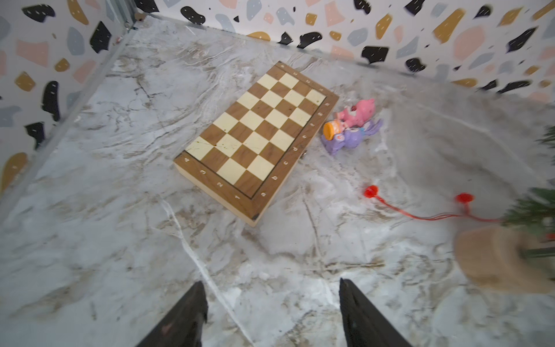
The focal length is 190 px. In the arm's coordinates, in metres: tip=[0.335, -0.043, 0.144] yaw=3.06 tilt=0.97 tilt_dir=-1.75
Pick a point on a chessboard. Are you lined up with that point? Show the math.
Chessboard: at (240, 159)
Spot straight below the gripper: (256, 291)
Error right in the image ≈ -0.028 m
Error up in the image ≈ 0.136 m
Image right, in the arm's axes = (cos(yaw), sin(yaw)) = (cos(3.06), sin(3.06)) = (-0.997, 0.082)
Image up, in the arm's axes = (-sin(yaw), cos(yaw)) = (-0.082, -0.997)
Move = error right × image right + error up × image up = -0.028 × (-0.997, 0.082) + 0.136 × (-0.082, -0.997) = (0.017, -0.138) m
New position = tip + move = (0.335, -0.043) + (0.017, -0.138) = (0.352, -0.181) m
Length of the move = √(0.017² + (-0.138)²) = 0.139 m
Lined up (within 0.02 m)? 0.139 ≥ 0.02, so no
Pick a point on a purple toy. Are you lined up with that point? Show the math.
Purple toy: at (347, 139)
Spot straight below the gripper: (256, 291)
Error right in the image ≈ 0.122 m
Error up in the image ≈ 0.181 m
Image right, in the arm's axes = (cos(yaw), sin(yaw)) = (cos(3.06), sin(3.06)) = (-0.997, 0.082)
Image up, in the arm's axes = (-sin(yaw), cos(yaw)) = (-0.082, -0.997)
Move = error right × image right + error up × image up = 0.122 × (-0.997, 0.082) + 0.181 × (-0.082, -0.997) = (-0.136, -0.170) m
New position = tip + move = (0.335, -0.043) + (-0.136, -0.170) = (0.199, -0.213) m
Length of the move = √((-0.136)² + (-0.170)²) = 0.218 m
Lined up (within 0.02 m)? 0.218 ≥ 0.02, so no
